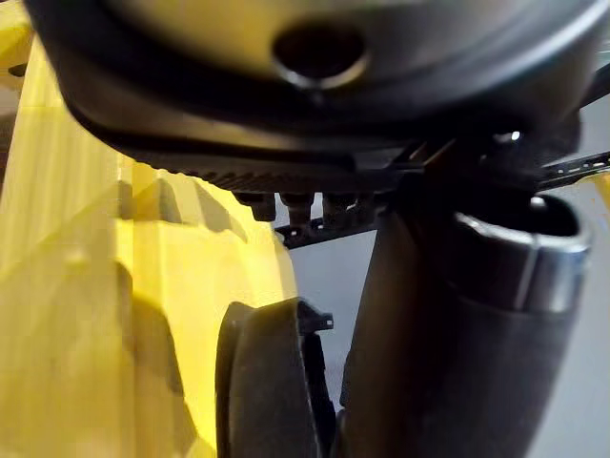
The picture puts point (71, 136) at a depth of 4.9 inches.
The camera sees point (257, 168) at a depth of 2.5 inches.
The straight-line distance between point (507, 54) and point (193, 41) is 1.8 inches.
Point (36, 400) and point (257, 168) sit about 5.1 inches from each other.
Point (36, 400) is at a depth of 4.2 inches.
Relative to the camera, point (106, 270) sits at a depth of 4.4 inches.
